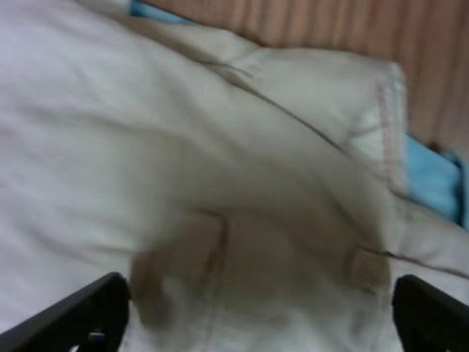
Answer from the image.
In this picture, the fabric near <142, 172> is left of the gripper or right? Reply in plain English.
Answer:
Confirmed: left.
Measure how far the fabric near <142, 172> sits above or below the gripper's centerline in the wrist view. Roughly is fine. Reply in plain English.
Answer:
Just 26 mm up.
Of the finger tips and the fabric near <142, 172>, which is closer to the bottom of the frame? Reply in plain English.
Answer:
The finger tips are closer to the bottom edge than the fabric near <142, 172>.
